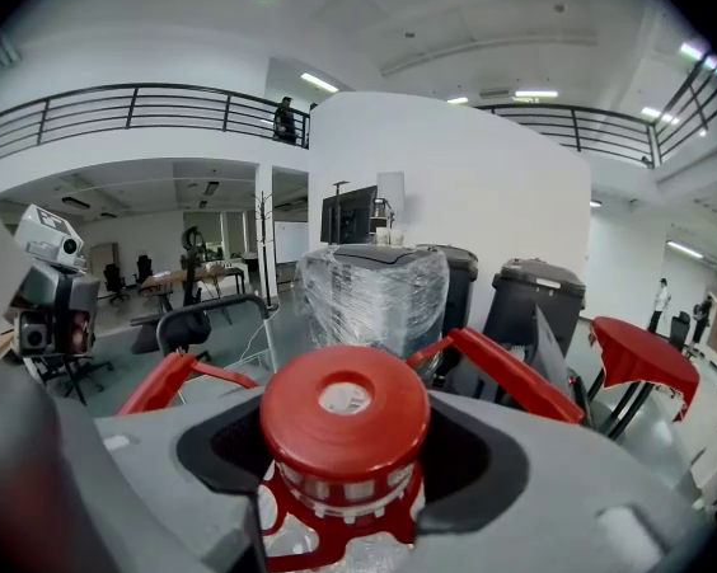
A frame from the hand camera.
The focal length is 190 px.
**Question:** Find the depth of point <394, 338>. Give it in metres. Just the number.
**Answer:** 0.70

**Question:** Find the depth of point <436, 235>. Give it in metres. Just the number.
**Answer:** 2.01

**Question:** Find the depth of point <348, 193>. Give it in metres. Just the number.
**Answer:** 2.35

